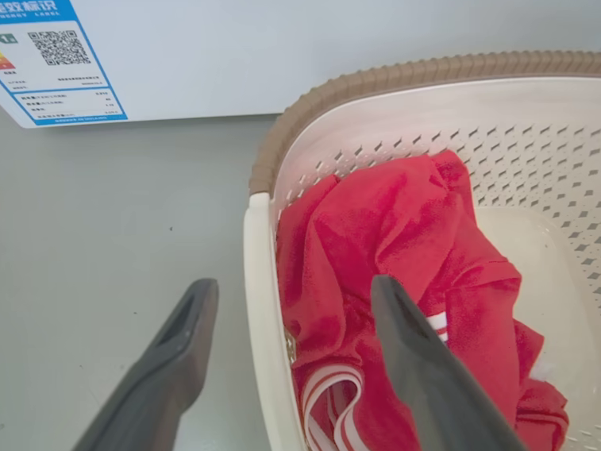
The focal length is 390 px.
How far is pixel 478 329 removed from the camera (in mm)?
219

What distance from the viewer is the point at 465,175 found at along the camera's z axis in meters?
0.273

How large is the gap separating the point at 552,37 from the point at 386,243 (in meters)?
0.237

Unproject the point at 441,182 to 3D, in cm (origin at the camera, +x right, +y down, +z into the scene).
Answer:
(9.0, -2.8, 25.4)

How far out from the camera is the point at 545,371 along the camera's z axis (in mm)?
296

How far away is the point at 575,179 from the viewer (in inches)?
11.51

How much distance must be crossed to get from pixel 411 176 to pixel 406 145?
0.025 meters

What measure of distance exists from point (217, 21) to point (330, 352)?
8.90 inches

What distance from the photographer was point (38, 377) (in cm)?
27.6

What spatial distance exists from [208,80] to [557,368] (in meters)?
0.358

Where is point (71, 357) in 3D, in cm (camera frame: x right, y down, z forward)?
(-17.3, 9.9, 28.4)

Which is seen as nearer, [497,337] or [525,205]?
[497,337]

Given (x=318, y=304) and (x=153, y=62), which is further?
(x=153, y=62)

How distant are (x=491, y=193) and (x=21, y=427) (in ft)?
1.315

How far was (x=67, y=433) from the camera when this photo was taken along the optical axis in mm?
263

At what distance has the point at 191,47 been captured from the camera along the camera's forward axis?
0.285 metres

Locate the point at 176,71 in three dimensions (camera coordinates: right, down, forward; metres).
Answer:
(-0.094, -0.115, 0.303)

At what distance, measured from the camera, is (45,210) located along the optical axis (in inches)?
12.73

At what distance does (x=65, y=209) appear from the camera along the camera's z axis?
1.068ft

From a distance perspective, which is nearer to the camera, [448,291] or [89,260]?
[448,291]

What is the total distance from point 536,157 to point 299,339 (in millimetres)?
222
